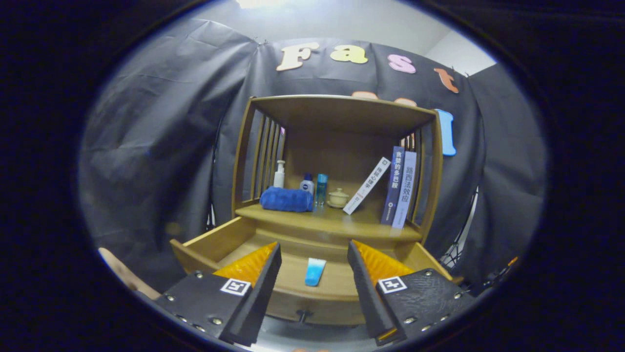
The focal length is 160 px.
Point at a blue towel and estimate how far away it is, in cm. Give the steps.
Location: (283, 199)
Edge pixels: (261, 197), (312, 202)
Size in pixels = sqrt((312 - 261)^2 + (202 - 197)^2) = 51 px
True size ≈ 16.8 cm
Distance from the camera = focal length * true size / size in pixels = 160 * 16.8 / 51 = 52.7 cm
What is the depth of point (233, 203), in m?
0.422
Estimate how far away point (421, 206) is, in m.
0.688
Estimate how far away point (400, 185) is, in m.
0.432
